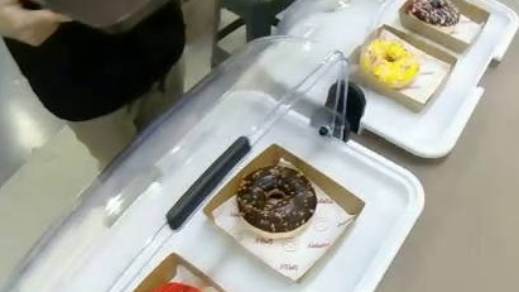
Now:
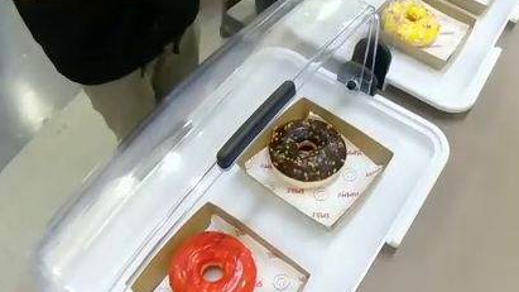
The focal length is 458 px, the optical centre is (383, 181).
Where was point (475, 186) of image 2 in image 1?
[451, 235]
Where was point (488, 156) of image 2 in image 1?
[466, 203]
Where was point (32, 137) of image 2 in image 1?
[20, 165]
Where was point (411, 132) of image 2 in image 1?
[385, 179]
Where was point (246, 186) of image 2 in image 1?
[214, 235]
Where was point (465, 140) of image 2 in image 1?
[442, 187]
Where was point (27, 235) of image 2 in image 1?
[15, 263]
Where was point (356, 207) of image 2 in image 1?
[326, 259]
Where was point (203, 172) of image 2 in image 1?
[155, 232]
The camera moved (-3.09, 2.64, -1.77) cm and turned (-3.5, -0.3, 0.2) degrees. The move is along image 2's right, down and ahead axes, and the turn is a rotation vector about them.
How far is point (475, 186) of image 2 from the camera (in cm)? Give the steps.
Match in image 1: (451, 235)
Lens distortion: small
With the camera's turn undone = (451, 235) rotated by (3.5, 0.3, -0.2) degrees = (453, 207)
Disparity in x = 453 - 475 = -22 px
Pixels from centre = 453 - 383 = 70 px
Depth = (focal length · move right - pixels from centre · move ahead) / disparity = (458 · (-3.09) - 70 · (-1.77)) / (-22) = (-1415.22 - (-123.9)) / (-22) = -1291.32 / (-22) = 58.7 cm
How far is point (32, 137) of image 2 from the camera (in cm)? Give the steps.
Match in image 1: (20, 165)
Lens distortion: too large to triangulate
Estimated depth ≈ 143.2 cm
